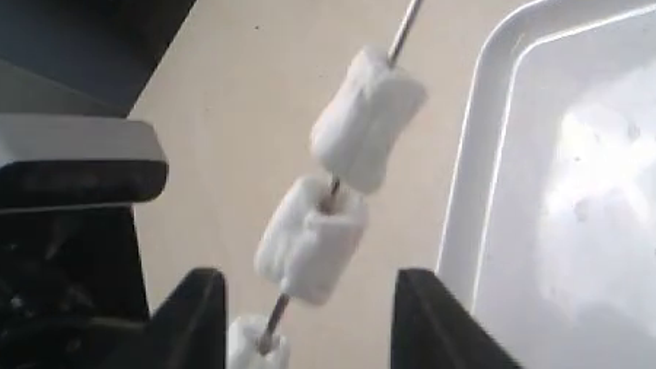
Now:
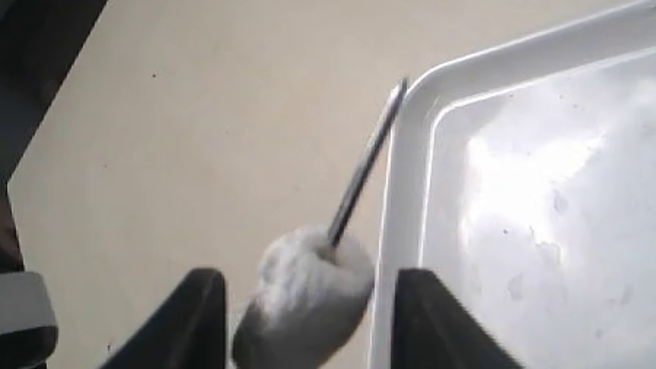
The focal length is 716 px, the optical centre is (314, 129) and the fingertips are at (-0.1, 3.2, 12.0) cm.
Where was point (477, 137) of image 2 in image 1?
[557, 72]
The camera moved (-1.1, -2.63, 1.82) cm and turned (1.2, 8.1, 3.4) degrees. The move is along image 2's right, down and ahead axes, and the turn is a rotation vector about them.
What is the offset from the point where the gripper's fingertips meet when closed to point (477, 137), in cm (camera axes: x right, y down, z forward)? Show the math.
Same point in image 1: (557, 72)
Lens distortion: small
Without the rotation = (557, 72) rotated by (-1.2, -8.1, -3.4) degrees = (445, 78)
Disparity in y = 78 − 137 = -59 px
Pixels from centre = 78 − 129 = -51 px
Depth = (focal length × move down − pixels from centre × move ahead) ÷ disparity = (716 × (-2.63) − (-51) × 1.82) ÷ (-59) = (-1883.08 − (-92.82)) ÷ (-59) = -1790.26 ÷ (-59) = 30.3 cm
Right of the camera = (x − centre x) × depth ÷ focal length = (477 − 314) × 30.3 ÷ 716 = 6.9 cm
Down from the camera = (y − centre y) × depth ÷ focal length = (137 − 129) × 30.3 ÷ 716 = 0.3 cm
From the fingertips = (right, down, depth) − fingertips = (6.9, 0.3, 30.3) − (-0.1, 3.2, 12.0) = (7.0, -2.9, 18.3) cm
Between the fingers? no
